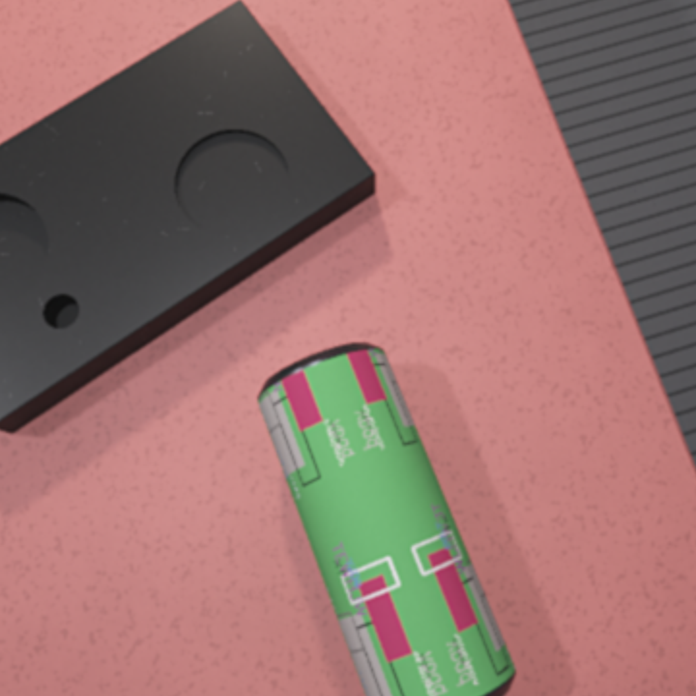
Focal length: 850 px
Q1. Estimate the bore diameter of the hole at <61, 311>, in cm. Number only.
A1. 1.5

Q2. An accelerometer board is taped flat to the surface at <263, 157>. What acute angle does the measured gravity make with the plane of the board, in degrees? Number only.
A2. 89

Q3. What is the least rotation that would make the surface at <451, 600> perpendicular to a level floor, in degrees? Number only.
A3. 60

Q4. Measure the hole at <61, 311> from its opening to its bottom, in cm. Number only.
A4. 1.5

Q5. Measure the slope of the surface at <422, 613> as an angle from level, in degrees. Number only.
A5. 5

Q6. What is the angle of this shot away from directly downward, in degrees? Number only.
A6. 13

